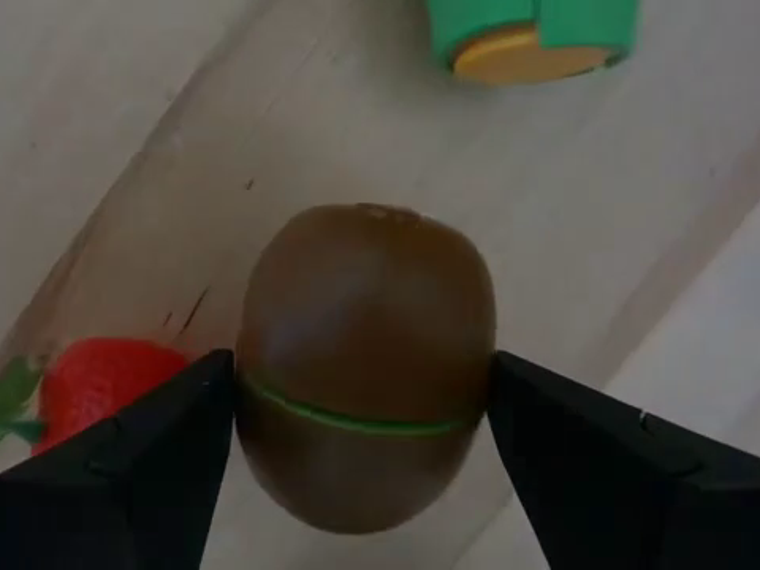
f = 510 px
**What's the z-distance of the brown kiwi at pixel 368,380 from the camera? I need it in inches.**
3.4

